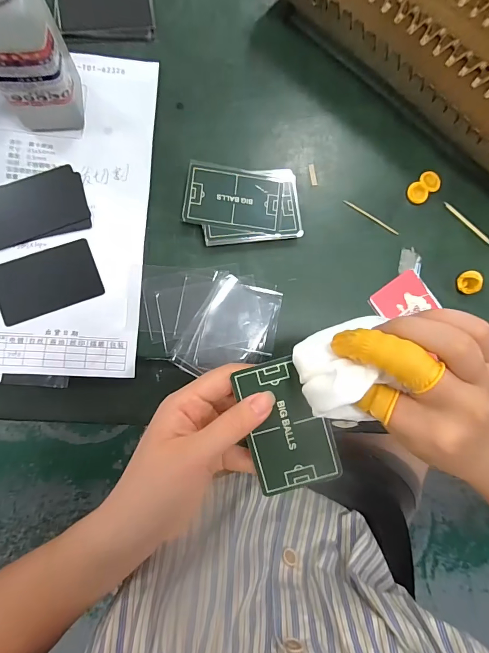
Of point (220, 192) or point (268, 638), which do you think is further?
point (220, 192)

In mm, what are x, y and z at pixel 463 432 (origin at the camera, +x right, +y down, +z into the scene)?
(114, 55, 185)

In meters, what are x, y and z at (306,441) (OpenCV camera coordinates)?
(0.040, 0.074, 0.227)

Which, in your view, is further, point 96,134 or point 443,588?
point 443,588

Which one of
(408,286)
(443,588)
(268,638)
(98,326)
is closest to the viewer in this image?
(268,638)

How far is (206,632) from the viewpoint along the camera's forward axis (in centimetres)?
21.7

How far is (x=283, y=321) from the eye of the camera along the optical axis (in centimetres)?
32.1

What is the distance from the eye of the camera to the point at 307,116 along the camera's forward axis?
0.350m

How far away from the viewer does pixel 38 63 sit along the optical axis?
25.1cm

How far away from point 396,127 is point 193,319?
0.283 m

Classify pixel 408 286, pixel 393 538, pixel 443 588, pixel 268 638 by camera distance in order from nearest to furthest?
pixel 268 638 < pixel 408 286 < pixel 393 538 < pixel 443 588

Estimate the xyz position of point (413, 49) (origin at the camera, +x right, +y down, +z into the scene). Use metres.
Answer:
(0.146, -0.238, 0.305)

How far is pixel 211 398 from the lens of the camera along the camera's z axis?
22.0 cm

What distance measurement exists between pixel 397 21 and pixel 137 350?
0.353m

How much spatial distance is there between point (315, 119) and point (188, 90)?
0.126 meters

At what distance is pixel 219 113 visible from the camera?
33.9cm

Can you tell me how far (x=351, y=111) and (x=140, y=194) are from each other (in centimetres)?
22.7

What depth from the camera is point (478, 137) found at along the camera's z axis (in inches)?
12.83

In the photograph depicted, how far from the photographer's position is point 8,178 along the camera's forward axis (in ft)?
1.004

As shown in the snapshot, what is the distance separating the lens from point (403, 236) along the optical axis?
347mm

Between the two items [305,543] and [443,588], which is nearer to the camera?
[305,543]

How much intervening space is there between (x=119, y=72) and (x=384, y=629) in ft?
1.603

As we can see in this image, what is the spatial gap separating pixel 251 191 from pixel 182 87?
12.5cm
